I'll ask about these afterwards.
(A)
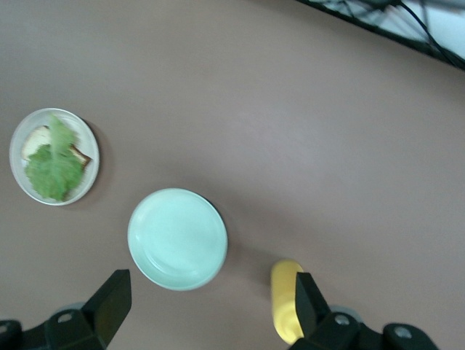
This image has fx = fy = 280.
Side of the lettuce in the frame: left.
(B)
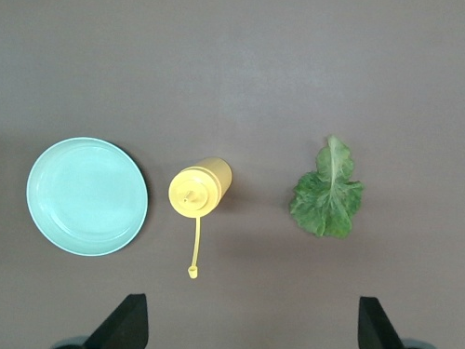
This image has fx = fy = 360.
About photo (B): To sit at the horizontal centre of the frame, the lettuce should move left.
